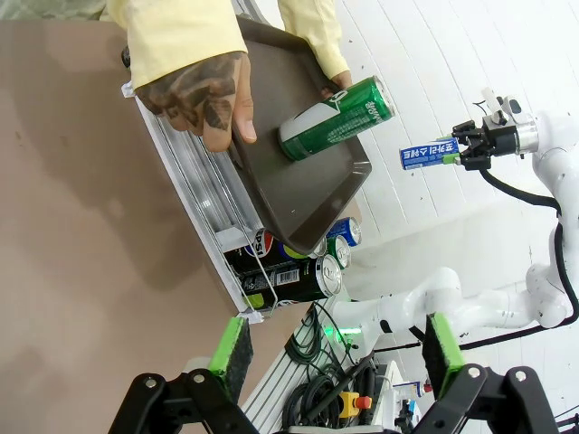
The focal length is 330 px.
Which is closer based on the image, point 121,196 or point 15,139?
point 15,139

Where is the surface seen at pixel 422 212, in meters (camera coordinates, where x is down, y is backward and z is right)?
(-0.056, -1.865, 0.803)

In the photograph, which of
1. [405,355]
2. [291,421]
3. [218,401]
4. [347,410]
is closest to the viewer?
[218,401]

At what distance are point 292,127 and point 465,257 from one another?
1.754 metres

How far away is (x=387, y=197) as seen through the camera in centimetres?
195.7

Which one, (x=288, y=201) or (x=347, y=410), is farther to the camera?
(x=347, y=410)

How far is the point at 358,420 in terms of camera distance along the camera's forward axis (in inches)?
34.62

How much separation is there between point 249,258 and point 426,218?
5.540 ft

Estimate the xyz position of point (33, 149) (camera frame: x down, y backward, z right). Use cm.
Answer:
(-7.4, -26.0, -26.5)

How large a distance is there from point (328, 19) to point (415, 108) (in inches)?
53.46

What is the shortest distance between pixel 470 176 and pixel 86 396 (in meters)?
1.936

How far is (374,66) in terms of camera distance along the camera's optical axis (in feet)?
5.676

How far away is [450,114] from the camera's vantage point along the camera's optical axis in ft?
5.399

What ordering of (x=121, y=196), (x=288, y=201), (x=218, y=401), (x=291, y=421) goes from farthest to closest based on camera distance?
(x=291, y=421), (x=288, y=201), (x=121, y=196), (x=218, y=401)

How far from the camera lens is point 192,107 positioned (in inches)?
10.07

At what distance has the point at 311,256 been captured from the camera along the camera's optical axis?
39.4cm

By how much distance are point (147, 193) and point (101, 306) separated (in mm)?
154

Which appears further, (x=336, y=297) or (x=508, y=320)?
(x=336, y=297)

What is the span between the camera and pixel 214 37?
23.7cm

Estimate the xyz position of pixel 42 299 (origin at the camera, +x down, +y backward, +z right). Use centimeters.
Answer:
(7.3, -23.9, -23.0)

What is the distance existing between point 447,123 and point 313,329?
56.73 inches

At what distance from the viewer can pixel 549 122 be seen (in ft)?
1.674

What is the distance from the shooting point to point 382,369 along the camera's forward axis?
1135 millimetres
